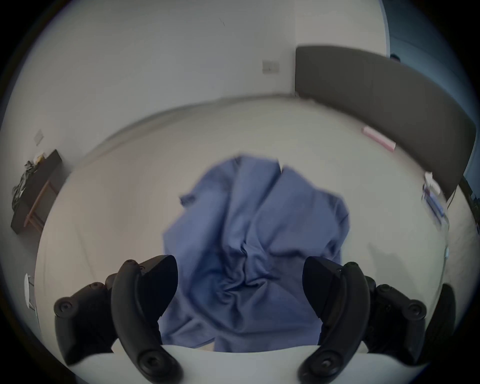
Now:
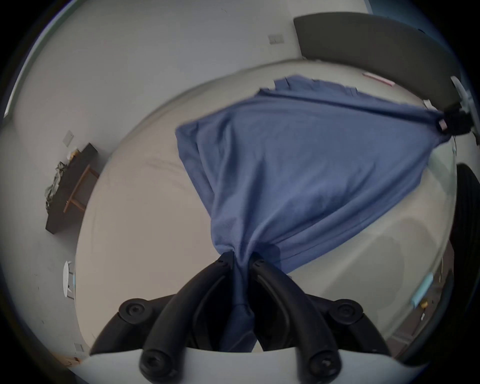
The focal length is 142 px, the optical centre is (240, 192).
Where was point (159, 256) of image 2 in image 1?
out of view
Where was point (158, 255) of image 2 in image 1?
out of view
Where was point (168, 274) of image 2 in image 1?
out of view
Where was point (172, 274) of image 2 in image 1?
out of view
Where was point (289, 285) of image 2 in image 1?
on the gripper
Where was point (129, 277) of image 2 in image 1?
out of view
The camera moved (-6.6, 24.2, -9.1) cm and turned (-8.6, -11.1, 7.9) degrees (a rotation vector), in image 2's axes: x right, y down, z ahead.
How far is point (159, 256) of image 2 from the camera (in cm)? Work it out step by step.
In image 1: out of view, so can't triangulate
Depth ~ 18.3 cm
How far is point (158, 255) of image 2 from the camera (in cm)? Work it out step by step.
In image 1: out of view, so can't triangulate
Depth ~ 18.4 cm
